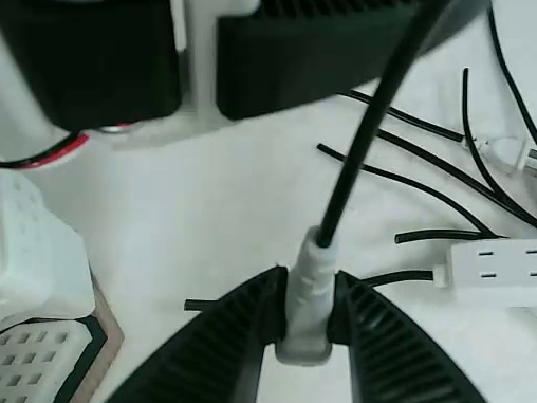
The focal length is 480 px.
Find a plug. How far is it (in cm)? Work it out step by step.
Location: (303, 330)
Endpoints: (287, 292), (333, 299)
Apparent size = √((333 − 287)² + (299 − 292)²) = 47 px
True size ≈ 1.2 cm
Distance = focal length × true size / apparent size = 480 × 1.2 / 47 = 12.3 cm
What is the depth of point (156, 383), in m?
0.089
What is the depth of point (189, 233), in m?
0.259
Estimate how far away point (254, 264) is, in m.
0.253
